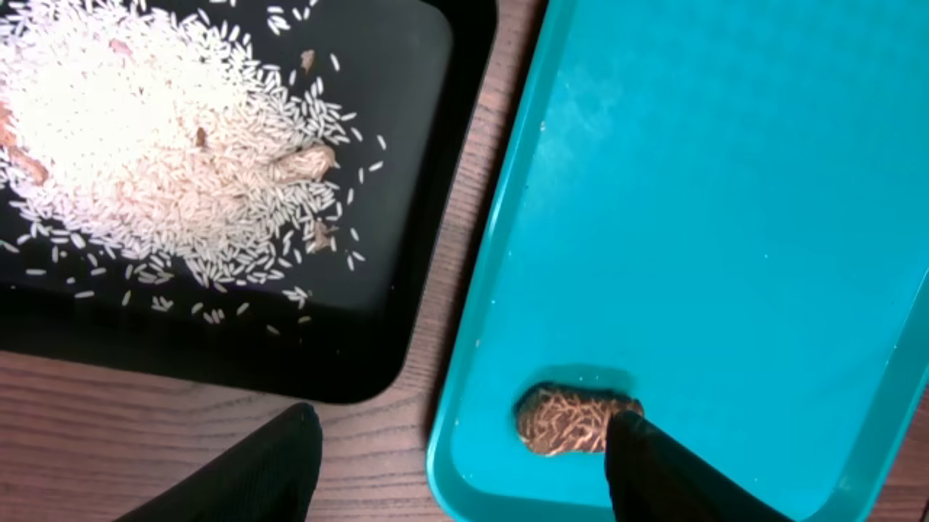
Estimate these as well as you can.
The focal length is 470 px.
How far is the black tray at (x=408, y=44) from the end effector fingertips?
Options: 0.30 m | 0.17 m | 0.10 m | 0.06 m
Answer: 0.17 m
